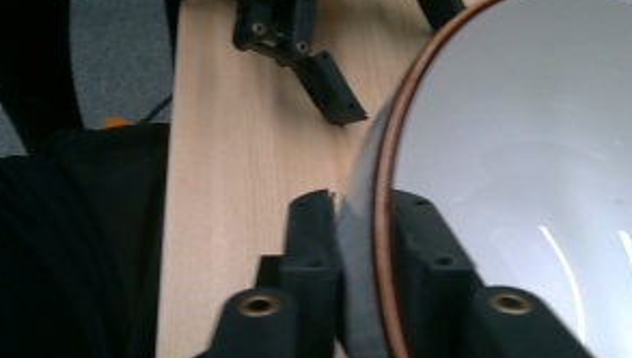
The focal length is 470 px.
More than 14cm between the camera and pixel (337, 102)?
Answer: yes
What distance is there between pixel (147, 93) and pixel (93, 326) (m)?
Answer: ~0.971m
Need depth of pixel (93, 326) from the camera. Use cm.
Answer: ~23.3cm
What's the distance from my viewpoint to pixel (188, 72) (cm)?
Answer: ~27.5cm
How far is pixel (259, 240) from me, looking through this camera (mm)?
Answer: ~212mm
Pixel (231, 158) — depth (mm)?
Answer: ~239mm
